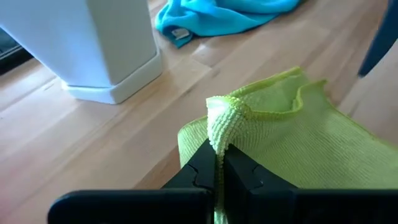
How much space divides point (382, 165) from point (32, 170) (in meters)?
0.299

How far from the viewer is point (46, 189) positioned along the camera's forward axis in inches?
7.23

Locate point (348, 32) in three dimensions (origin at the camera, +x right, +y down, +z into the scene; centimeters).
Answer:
(18.0, -9.8, 24.1)

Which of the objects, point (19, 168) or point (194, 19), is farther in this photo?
point (194, 19)

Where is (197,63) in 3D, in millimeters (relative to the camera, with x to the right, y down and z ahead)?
(-4, -64, 254)

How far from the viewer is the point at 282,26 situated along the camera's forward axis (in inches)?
10.66

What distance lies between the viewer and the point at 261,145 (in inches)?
5.68

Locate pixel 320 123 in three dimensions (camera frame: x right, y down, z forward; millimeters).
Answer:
(98, 8, 163)

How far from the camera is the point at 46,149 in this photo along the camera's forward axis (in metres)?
0.212

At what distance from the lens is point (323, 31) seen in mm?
251

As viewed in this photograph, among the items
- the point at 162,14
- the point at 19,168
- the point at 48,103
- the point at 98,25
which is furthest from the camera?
the point at 162,14

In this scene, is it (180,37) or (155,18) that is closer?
(180,37)

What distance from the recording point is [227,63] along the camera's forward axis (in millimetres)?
246

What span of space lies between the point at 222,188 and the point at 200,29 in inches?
9.77

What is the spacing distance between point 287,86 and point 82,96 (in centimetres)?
22.8

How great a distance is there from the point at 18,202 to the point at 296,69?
0.288 m

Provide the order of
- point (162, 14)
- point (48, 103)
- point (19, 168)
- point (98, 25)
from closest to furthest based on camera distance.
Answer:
point (98, 25)
point (19, 168)
point (48, 103)
point (162, 14)

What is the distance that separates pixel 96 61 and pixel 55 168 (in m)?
0.112

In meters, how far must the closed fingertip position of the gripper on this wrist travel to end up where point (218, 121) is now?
0.019

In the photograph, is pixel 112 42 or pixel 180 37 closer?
pixel 112 42

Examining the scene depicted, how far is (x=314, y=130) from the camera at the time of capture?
15.9 cm

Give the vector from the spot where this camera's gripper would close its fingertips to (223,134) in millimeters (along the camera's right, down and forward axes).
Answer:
(1, -9, -16)

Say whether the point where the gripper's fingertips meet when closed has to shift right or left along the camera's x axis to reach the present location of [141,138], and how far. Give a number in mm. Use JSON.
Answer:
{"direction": "left", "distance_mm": 68}

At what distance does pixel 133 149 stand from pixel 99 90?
8.1 cm

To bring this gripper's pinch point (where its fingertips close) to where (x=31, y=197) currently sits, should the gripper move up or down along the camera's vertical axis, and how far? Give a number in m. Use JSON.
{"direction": "down", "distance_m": 0.057}

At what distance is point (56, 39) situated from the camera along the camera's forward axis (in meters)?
0.172

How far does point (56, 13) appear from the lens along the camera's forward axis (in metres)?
0.153
